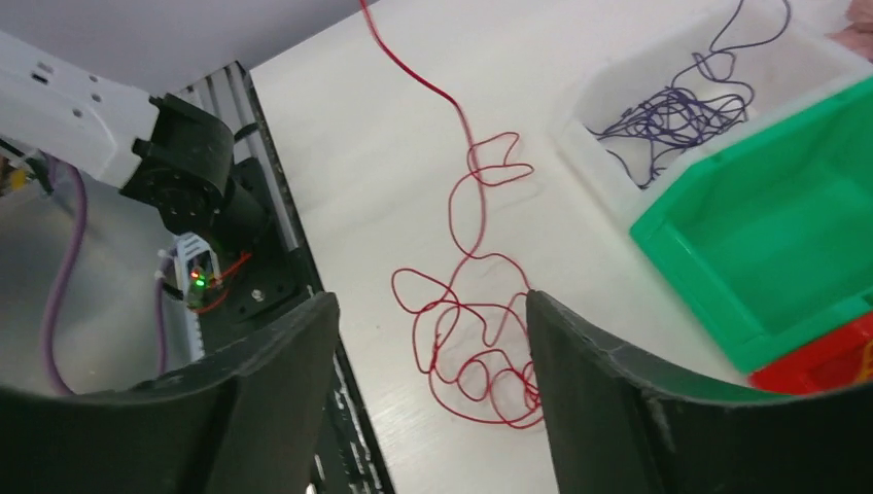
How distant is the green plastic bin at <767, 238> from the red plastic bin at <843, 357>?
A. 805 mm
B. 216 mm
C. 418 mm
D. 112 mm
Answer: D. 112 mm
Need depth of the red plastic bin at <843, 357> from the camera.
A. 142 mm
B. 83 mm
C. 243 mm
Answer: C. 243 mm
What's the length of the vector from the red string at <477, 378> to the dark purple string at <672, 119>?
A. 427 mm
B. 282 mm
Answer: B. 282 mm
